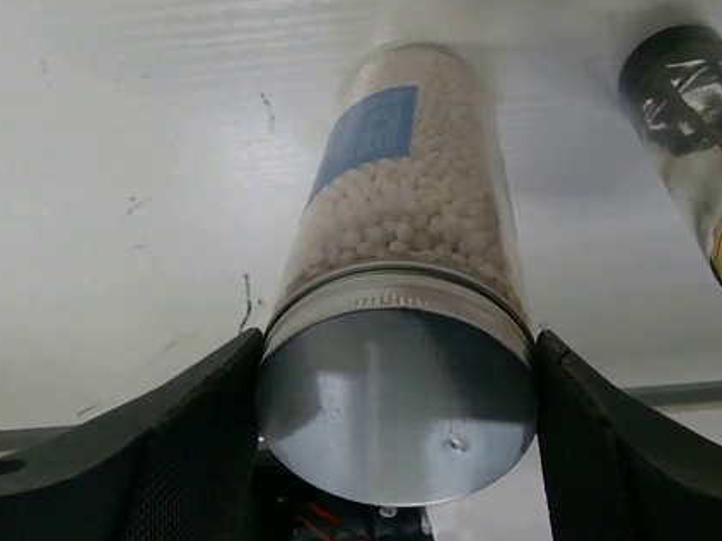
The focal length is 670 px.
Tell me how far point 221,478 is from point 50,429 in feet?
1.03

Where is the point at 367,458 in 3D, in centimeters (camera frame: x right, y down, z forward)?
(0.2, 3.7, 13.4)

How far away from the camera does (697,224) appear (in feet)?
0.54

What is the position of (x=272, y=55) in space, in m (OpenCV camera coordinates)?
(-0.033, -0.080, 0.252)

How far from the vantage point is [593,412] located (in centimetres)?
9.4

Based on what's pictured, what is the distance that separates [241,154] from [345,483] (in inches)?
6.81

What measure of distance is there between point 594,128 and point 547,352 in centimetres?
15.4

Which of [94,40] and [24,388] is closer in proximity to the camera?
[94,40]

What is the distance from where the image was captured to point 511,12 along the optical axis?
23.3 centimetres

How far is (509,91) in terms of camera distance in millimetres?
249

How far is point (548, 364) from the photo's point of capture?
125 millimetres

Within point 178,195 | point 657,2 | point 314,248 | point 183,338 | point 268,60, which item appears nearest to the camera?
point 314,248

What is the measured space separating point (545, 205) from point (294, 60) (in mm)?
116

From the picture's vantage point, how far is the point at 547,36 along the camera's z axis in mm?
235

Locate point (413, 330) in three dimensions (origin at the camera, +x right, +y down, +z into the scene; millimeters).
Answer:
(10, 11, 123)

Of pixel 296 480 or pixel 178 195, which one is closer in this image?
pixel 178 195

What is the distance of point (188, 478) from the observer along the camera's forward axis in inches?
4.09

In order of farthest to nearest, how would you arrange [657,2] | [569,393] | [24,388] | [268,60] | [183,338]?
[24,388] → [183,338] → [268,60] → [657,2] → [569,393]

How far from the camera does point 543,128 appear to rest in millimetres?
256

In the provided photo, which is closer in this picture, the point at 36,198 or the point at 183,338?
the point at 36,198

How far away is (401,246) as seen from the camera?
13.3 cm

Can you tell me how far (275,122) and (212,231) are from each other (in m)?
0.06

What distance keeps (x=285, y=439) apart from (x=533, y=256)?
0.599 feet
